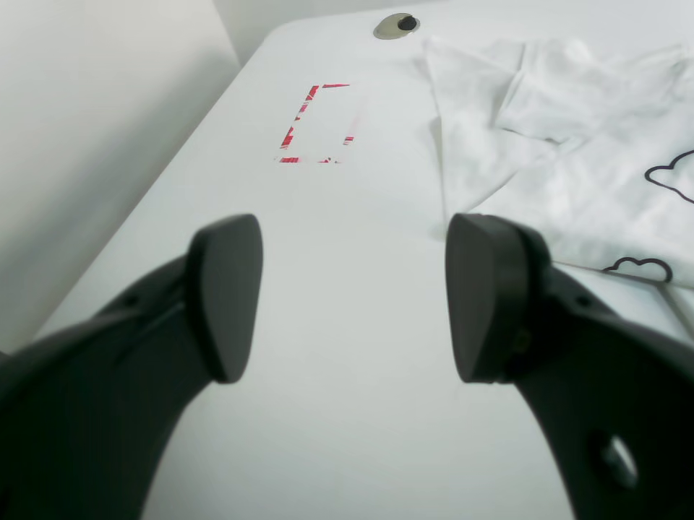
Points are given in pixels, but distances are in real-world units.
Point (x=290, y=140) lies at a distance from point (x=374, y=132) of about 10.2 centimeters.
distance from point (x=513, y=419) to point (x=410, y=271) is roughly 12.3 centimeters
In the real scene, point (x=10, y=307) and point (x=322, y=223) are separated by 44.6 centimeters, point to point.
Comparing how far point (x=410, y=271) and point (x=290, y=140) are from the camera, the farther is point (x=290, y=140).
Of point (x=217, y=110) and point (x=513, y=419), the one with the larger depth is point (x=217, y=110).
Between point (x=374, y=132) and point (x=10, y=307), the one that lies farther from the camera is point (x=10, y=307).
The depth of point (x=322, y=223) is 35.6 centimeters.
